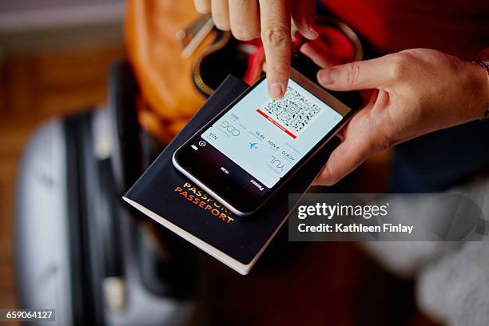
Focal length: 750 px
The physical width of the dark blue passport at (208,212) comes out to 9.9 centimeters.
The smartphone at (262,141) has a width of 6.7 centimeters.
In camera coordinates, the smartphone at (262,141) has a depth of 52.1 centimeters.
